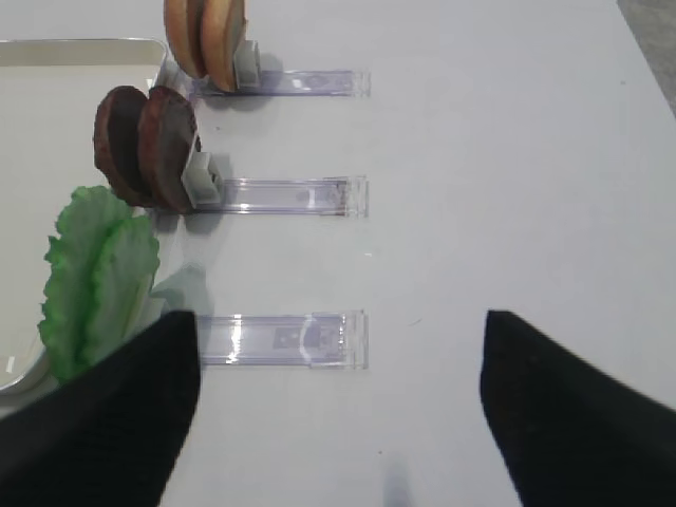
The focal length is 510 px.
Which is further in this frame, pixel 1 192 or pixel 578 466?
pixel 1 192

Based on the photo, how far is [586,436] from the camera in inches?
3.06

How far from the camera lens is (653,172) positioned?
41.0cm

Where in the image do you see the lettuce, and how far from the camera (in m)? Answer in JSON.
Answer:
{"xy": [96, 277], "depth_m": 0.256}

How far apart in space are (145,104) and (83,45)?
19.1 cm

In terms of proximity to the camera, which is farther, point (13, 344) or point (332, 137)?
point (332, 137)

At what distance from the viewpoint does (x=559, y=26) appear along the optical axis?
529 millimetres

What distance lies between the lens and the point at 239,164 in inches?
16.31

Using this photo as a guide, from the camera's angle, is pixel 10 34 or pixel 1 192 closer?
pixel 1 192

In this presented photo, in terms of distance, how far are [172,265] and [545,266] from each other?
0.256 metres

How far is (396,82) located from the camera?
1.564 ft

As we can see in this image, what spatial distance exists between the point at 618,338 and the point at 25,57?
53.3 centimetres

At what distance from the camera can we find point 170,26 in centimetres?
39.3

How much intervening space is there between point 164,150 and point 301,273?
11.8 centimetres

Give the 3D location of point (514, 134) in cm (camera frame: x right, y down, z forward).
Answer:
(14.6, -8.7, 43.5)

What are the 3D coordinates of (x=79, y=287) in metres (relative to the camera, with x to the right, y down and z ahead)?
(-0.126, 0.024, 0.250)

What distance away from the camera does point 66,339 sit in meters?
0.239

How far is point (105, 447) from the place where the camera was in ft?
0.247
